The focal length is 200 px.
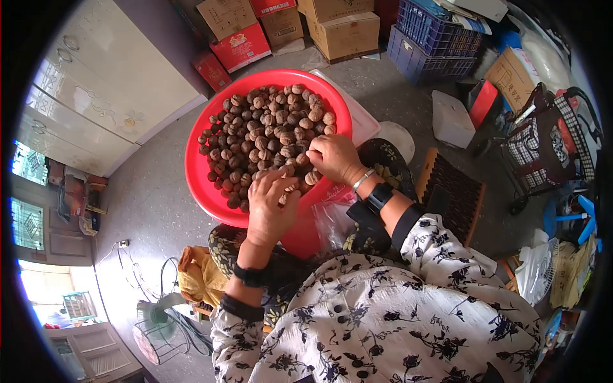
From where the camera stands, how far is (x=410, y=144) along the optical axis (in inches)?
30.19

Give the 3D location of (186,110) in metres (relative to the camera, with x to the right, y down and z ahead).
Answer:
(-0.929, -0.629, 1.146)

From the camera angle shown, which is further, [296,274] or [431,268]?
[296,274]

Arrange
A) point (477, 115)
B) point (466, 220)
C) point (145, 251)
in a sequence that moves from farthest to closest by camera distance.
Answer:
1. point (145, 251)
2. point (477, 115)
3. point (466, 220)

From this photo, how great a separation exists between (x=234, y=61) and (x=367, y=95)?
916mm

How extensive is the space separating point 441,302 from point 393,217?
0.617 ft

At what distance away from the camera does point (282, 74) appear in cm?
55.0

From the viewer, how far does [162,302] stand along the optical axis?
70.2 centimetres

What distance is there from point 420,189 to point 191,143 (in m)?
0.740

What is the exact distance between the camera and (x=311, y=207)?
1.771 feet

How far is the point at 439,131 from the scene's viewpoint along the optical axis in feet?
2.663

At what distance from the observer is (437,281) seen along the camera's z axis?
0.232 meters

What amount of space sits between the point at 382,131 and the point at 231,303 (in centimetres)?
80.2

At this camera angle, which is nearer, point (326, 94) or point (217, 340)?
point (217, 340)

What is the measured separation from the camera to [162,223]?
1049mm

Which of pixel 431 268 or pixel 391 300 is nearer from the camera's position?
pixel 391 300

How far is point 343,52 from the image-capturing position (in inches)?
38.82

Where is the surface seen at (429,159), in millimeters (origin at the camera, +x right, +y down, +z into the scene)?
(397, -119, 568)

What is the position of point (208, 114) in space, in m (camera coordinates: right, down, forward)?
(-0.335, -0.264, 0.544)

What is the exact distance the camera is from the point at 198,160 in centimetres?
52.8

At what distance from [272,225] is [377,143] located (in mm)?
308

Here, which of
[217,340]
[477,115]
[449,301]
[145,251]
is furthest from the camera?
[145,251]

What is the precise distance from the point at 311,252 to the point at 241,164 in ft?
1.072
